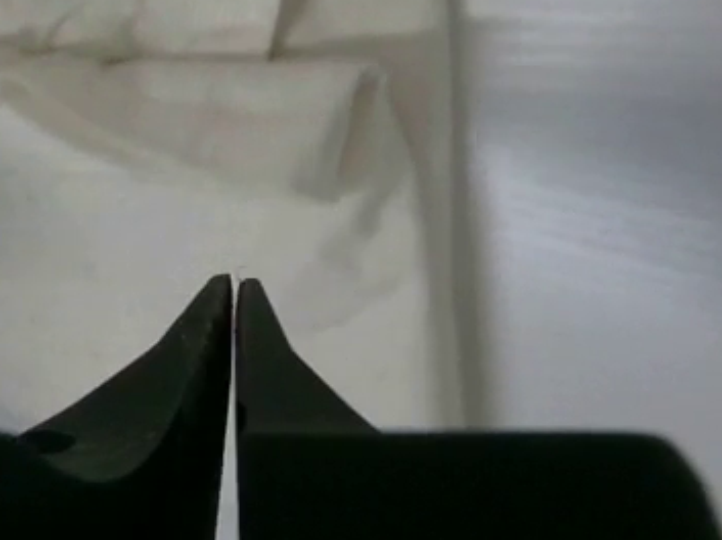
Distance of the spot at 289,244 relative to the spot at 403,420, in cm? 6.8 cm.
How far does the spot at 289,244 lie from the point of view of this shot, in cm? 25.2 cm.
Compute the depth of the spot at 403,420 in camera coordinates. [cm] 26.6 cm.
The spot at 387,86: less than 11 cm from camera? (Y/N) N.
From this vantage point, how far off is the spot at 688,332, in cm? 20.2 cm.
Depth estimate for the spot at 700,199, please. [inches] 7.3 in.
